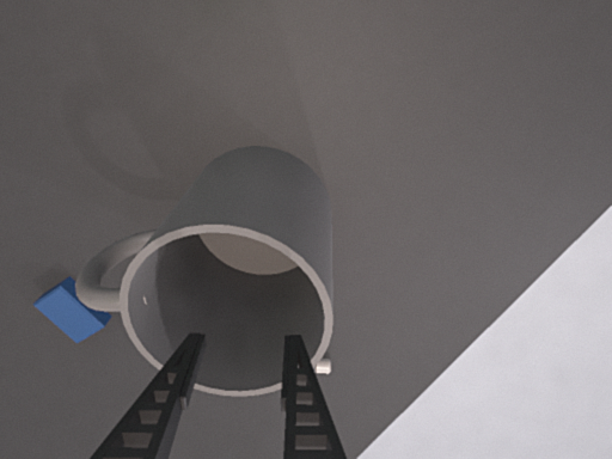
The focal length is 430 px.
Work out how much the end effector should move sideways and vertically to point at point (x=28, y=140). A rough figure will do. 13 cm left, 4 cm up.
What's the sideways correction so the jaws line up with the block? A rough figure will do. 12 cm left.
From this vantage point, how far off is the block? A rough figure will do. 27 cm.
Teleop check: in the wrist view, should I jog up or down to line up with point (x=353, y=418), and how far? A rough figure will do. 17 cm down.
Looking down the gripper's axis, how far ahead of the tips is point (x=28, y=140)? A rough figure will do. 11 cm.
What is the forward (approach-axis) distance from the jaw tips to the mug? A rough figure will do. 10 cm.
